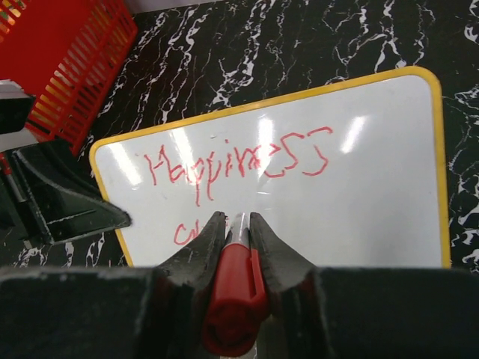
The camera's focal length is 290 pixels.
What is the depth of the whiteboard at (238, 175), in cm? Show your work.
True size: about 29.6 cm
Edge pixels: (98, 183), (445, 165)
Size in pixels = sqrt((445 - 98)^2 + (183 - 165)^2) = 347 px
Distance from the camera = focal length * true size / size in pixels = 290 * 29.6 / 347 = 24.7 cm
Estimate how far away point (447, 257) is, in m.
0.230
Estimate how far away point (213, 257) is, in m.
0.089
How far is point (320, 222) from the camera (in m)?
0.244
